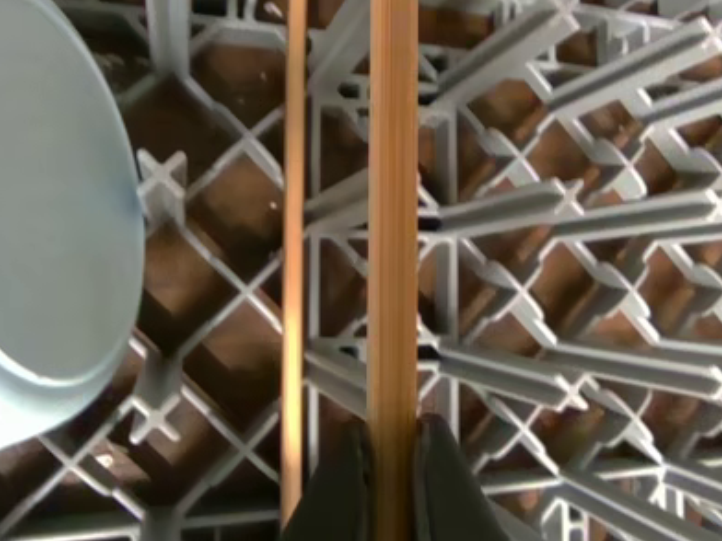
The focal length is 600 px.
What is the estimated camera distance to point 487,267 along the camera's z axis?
0.234 m

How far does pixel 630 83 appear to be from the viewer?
210 millimetres

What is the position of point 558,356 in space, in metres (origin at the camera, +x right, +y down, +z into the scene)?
(0.080, 0.035, 0.241)

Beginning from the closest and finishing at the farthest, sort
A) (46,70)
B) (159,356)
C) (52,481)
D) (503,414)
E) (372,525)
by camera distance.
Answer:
(372,525) → (46,70) → (52,481) → (159,356) → (503,414)

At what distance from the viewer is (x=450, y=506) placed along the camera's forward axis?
65mm

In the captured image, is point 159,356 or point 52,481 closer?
point 52,481

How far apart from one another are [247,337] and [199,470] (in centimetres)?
5.0

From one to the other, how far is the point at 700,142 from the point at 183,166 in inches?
9.94

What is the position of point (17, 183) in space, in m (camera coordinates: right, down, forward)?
(-0.063, -0.016, 0.110)

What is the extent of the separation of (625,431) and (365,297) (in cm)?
12.0

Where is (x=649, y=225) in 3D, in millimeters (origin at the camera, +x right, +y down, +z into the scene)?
(97, -15, 197)

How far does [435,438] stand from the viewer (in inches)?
3.31

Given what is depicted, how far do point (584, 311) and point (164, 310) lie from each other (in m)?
0.171

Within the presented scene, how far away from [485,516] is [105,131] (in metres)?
0.131

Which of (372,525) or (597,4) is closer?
(372,525)

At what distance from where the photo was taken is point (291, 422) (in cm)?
20.6

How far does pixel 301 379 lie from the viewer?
0.689ft

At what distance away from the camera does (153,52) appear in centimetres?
18.4

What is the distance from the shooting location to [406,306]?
3.51 inches

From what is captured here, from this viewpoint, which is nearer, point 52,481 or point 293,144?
point 52,481

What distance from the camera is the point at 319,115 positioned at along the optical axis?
22.0 centimetres

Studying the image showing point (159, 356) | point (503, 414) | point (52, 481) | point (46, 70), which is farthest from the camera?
point (503, 414)

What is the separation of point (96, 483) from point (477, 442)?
13.7 cm
